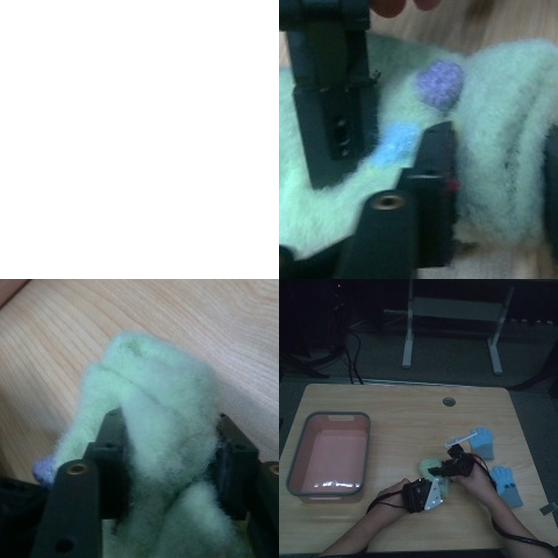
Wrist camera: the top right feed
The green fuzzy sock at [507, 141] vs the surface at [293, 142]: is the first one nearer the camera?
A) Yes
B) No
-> A
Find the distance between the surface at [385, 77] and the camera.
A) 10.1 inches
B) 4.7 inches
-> B
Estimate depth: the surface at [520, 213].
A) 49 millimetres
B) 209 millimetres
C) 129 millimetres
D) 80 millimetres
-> D
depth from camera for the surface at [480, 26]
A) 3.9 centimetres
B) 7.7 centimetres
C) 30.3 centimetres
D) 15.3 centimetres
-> D
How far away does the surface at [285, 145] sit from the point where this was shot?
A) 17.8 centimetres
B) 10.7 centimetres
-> B
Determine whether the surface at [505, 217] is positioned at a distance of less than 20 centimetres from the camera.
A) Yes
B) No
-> A
